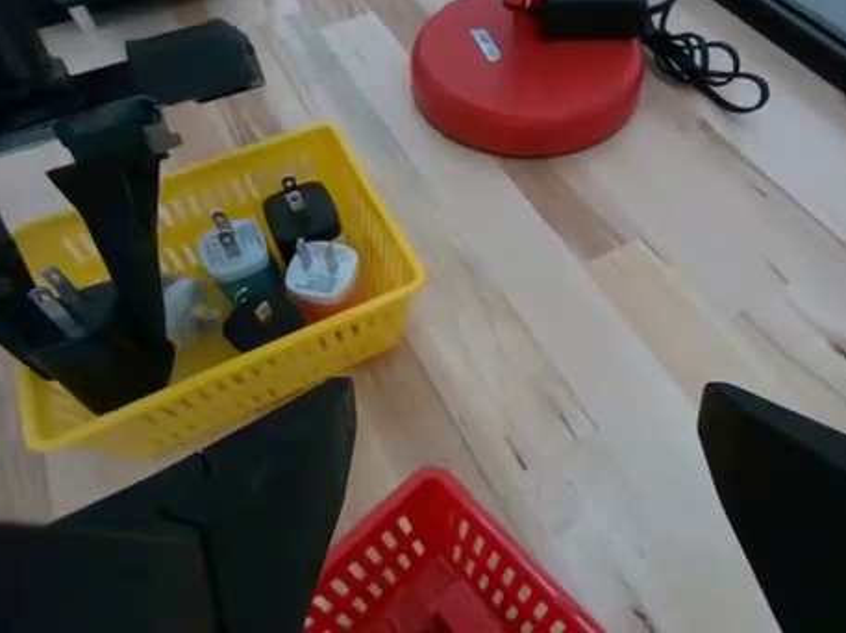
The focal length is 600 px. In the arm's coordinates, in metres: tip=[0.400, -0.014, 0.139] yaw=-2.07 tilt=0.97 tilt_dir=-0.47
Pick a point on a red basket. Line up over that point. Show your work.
Red basket: at (435, 569)
Going straight down, the gripper lands at: (516, 537)
Error right in the picture ≈ -0.029 m
Error up in the picture ≈ 0.001 m
Picture right, in the arm's axes = (cos(yaw), sin(yaw)) = (cos(-2.07), sin(-2.07)) = (-0.479, -0.878)
Picture up, in the arm's axes = (-sin(yaw), cos(yaw)) = (0.878, -0.479)
Move = error right * picture right + error up * picture up = -0.029 * (-0.479, -0.878) + 0.001 * (0.878, -0.479) = (0.015, 0.025) m
Goal = tip + move = (0.400, -0.014) + (0.015, 0.025) = (0.415, 0.011) m
Distance to move = sqrt(0.015^2 + 0.025^2) = 0.029 m
Lined up to begin with (within 0.02 m)? 0.029 >= 0.02, so no
